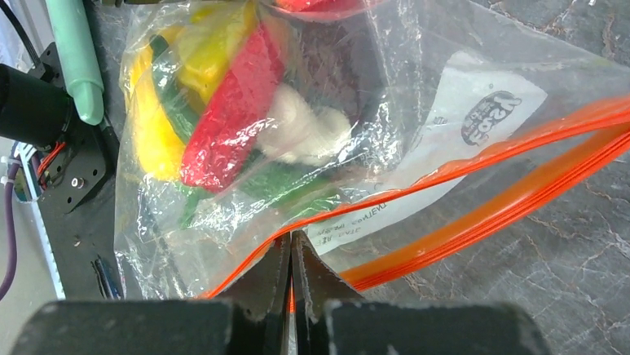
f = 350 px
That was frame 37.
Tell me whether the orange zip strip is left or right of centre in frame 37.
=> Right
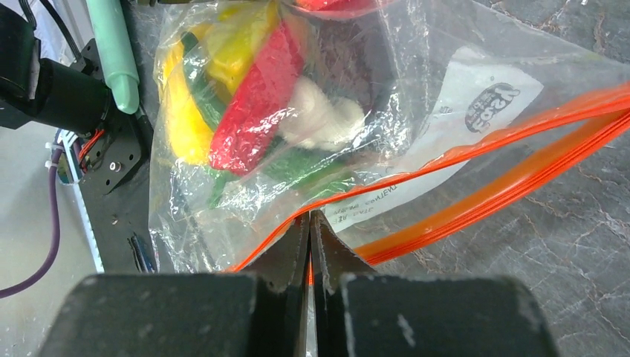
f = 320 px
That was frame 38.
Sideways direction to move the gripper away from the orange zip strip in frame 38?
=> Left
